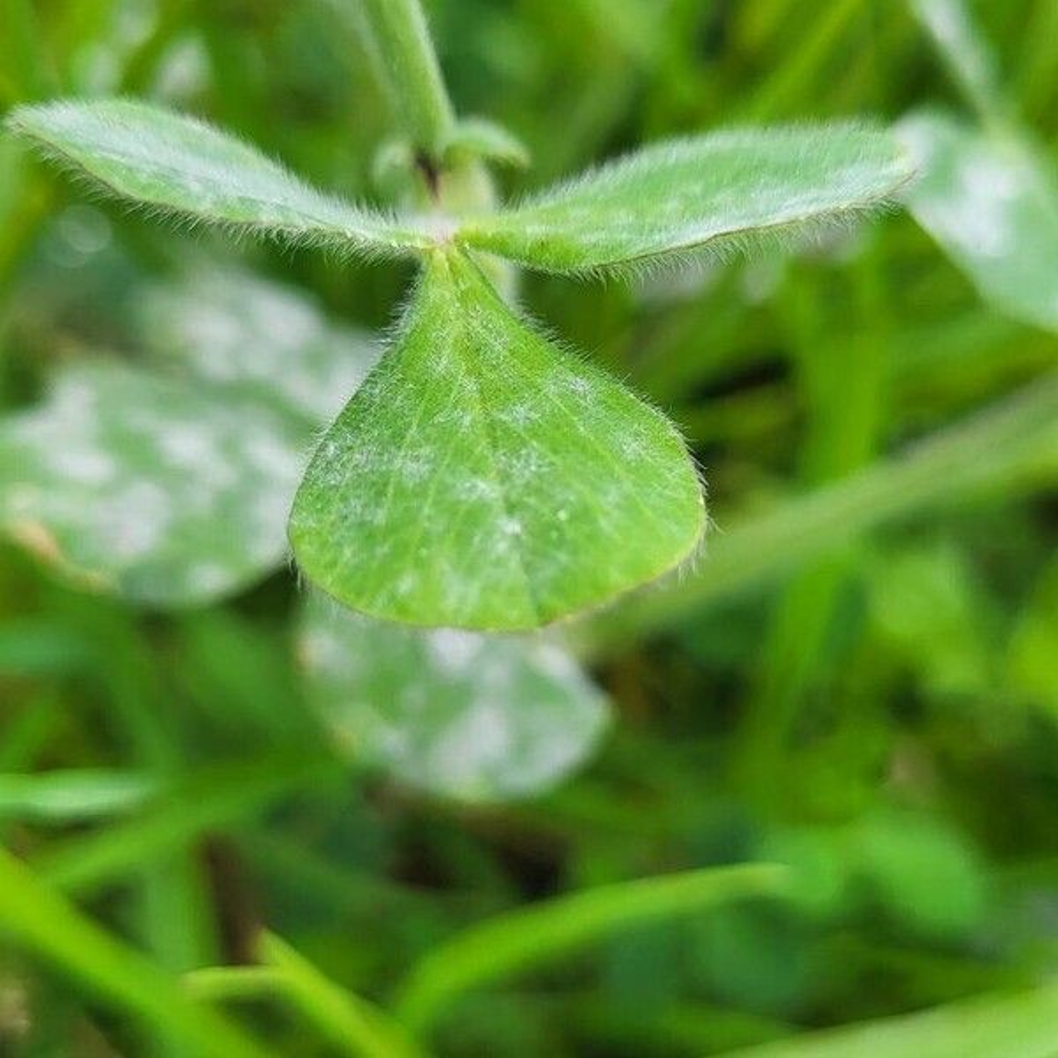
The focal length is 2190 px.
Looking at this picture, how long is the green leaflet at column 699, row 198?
1.9 centimetres
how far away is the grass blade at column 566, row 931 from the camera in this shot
11.6 centimetres
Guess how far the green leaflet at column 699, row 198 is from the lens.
9.6 centimetres
